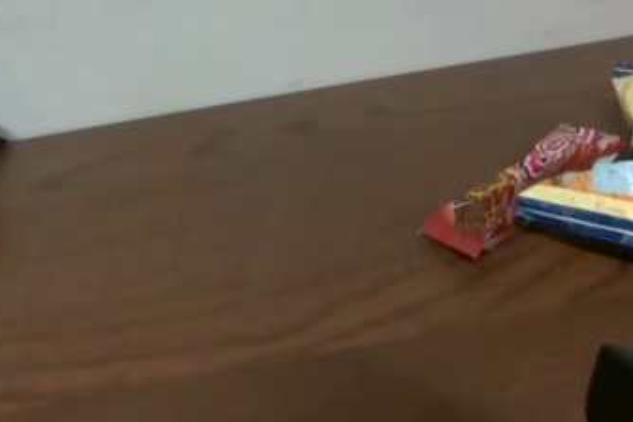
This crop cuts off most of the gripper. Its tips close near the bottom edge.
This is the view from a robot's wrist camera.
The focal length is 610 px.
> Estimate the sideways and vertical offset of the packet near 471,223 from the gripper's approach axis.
Right: 12.1 cm, down: 10.1 cm.
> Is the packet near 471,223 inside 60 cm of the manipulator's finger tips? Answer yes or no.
Yes.
